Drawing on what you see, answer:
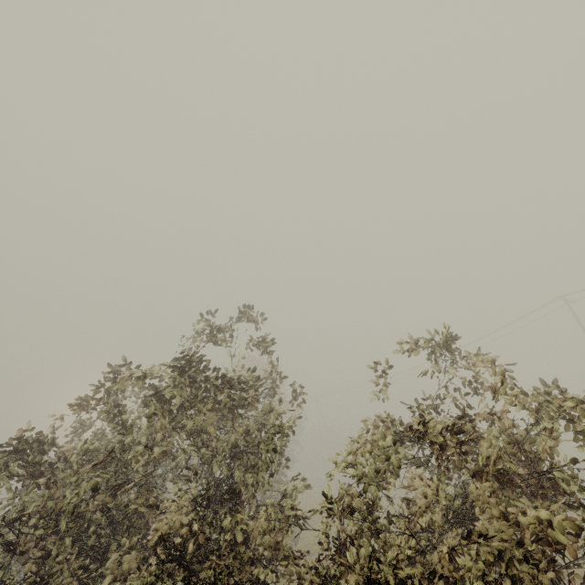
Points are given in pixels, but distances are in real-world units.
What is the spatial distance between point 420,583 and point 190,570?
118 inches

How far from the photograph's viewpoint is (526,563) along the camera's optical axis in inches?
92.2

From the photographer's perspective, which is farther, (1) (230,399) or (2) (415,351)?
(1) (230,399)

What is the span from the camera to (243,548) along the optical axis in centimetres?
409

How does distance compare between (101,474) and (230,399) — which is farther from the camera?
(230,399)

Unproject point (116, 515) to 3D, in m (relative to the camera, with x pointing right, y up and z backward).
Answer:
(-3.01, -3.82, -5.00)

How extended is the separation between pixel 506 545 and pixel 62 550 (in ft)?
19.0

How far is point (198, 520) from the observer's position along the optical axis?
3.88 meters

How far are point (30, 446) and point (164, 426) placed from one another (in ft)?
9.63

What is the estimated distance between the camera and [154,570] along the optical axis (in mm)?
3242

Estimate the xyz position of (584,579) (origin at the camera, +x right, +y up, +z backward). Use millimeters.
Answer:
(3315, -3263, -3320)

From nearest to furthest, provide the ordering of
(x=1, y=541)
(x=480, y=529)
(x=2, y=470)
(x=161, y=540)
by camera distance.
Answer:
(x=480, y=529)
(x=161, y=540)
(x=1, y=541)
(x=2, y=470)

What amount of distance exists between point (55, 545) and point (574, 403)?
687 cm

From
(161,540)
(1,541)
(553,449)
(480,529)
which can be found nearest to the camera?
(480,529)

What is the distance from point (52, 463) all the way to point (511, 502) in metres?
6.99

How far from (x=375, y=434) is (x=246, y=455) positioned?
86.0 inches

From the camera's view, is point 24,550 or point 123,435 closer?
point 24,550

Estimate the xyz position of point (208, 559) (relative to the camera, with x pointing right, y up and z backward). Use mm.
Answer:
(-938, -2997, -3279)

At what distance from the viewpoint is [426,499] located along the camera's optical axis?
2604 mm

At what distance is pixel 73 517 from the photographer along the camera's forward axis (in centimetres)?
423

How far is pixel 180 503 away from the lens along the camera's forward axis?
3.77 metres

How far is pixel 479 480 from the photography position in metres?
2.52
